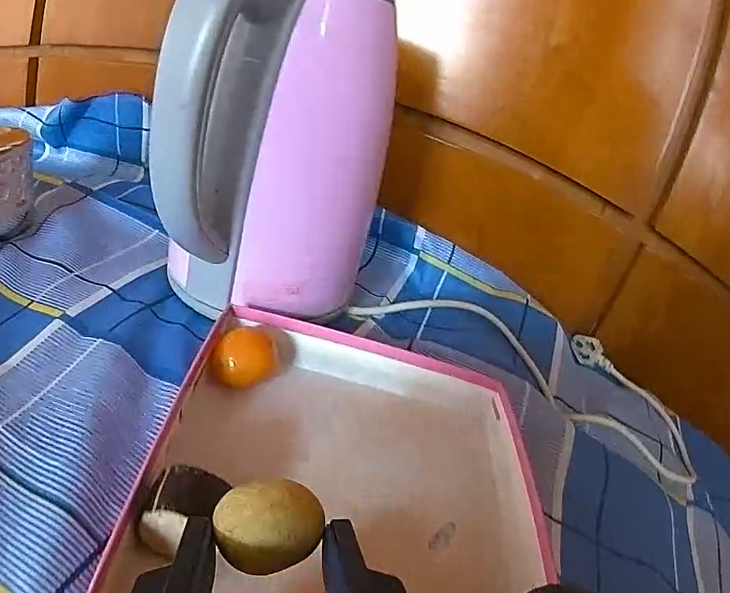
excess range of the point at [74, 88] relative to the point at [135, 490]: 36.2 cm
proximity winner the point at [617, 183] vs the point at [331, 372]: the point at [331, 372]
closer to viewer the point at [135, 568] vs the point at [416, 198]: the point at [135, 568]
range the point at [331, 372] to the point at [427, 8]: 36.5 cm
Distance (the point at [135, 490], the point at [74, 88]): 58.2 cm
